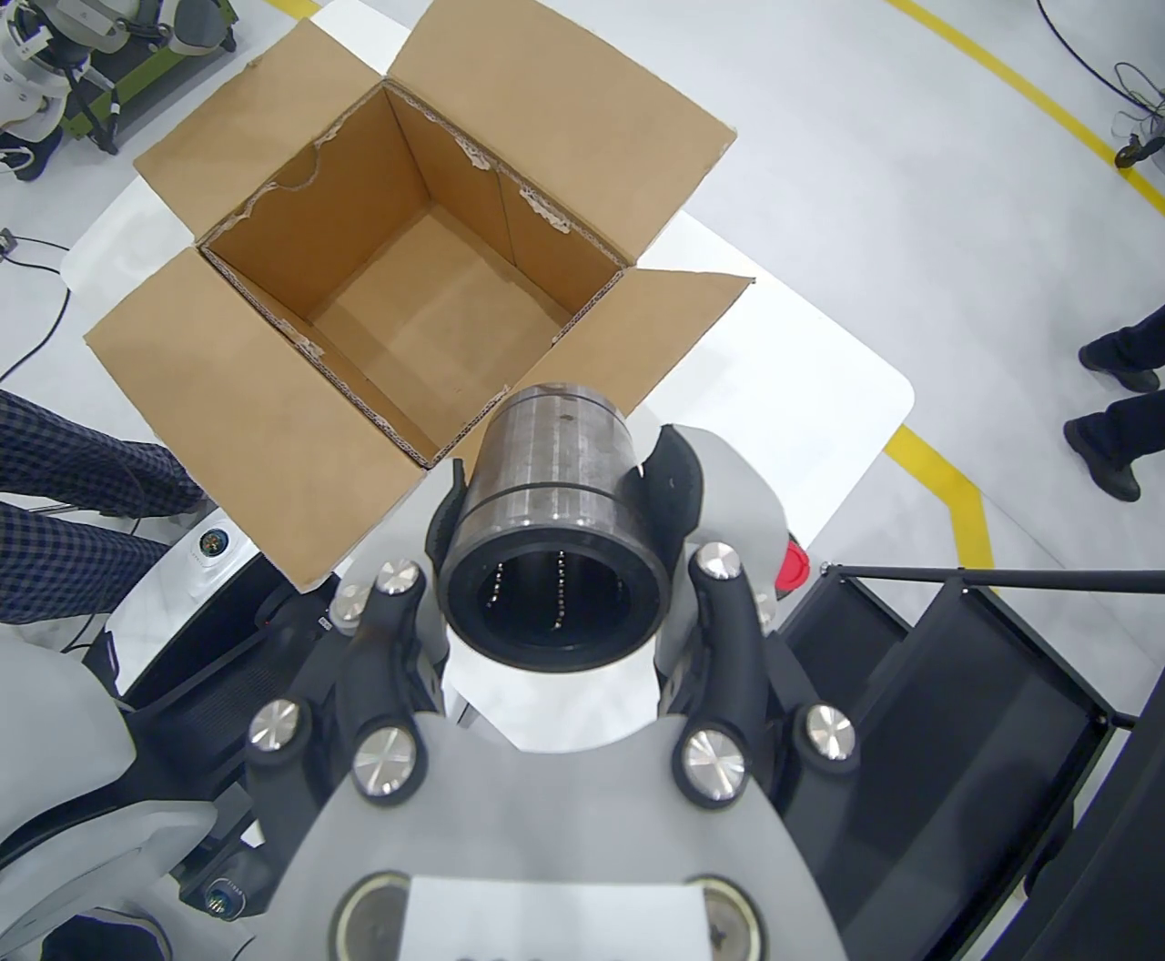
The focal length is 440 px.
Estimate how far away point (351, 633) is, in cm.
8.0
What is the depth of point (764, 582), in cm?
8.6
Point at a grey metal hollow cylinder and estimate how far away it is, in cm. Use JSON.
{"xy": [551, 511], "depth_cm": 8.8}
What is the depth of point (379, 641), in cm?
7.5
